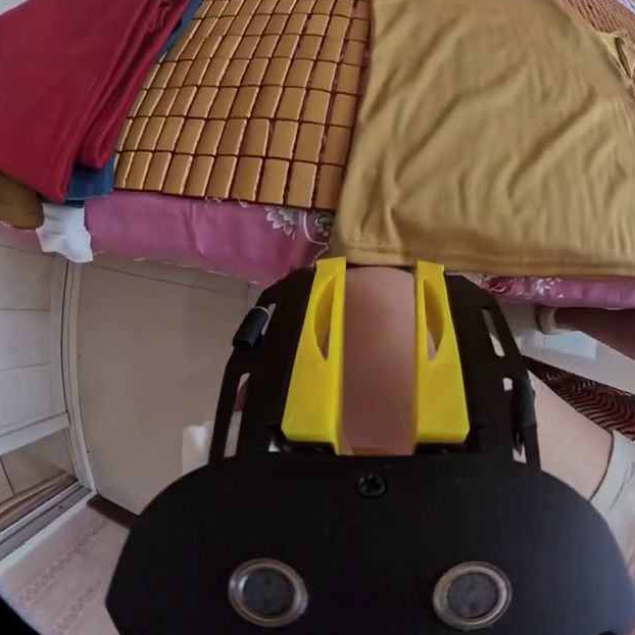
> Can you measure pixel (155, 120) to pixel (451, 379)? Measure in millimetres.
340 mm.
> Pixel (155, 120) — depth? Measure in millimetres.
234 mm.
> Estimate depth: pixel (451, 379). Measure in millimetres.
71 mm.
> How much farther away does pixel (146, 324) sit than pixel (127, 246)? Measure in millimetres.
484 mm.
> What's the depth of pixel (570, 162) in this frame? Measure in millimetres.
198 mm.
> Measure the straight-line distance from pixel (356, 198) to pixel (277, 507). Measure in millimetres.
218 mm.
